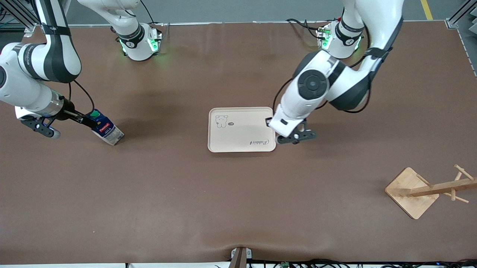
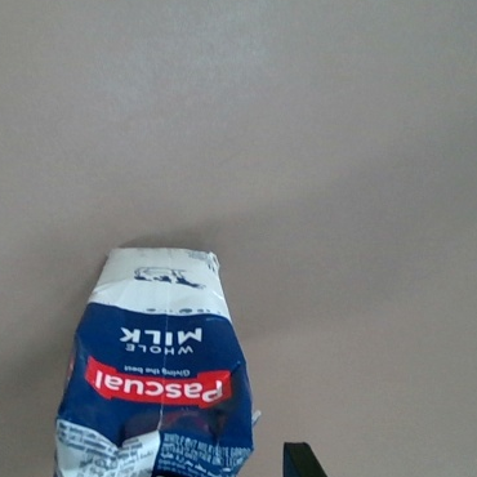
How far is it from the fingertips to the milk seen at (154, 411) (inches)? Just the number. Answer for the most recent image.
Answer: 0.6
